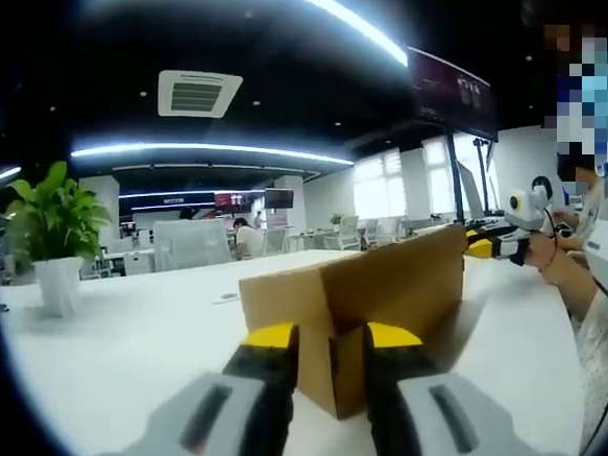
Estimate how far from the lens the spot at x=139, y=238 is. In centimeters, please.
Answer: 405.9
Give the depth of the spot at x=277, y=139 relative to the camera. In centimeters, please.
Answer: 398.0
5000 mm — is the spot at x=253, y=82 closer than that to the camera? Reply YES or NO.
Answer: YES
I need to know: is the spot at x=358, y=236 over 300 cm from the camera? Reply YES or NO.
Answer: YES
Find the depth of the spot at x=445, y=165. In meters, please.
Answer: 3.859
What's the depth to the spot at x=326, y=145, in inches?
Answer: 179.4
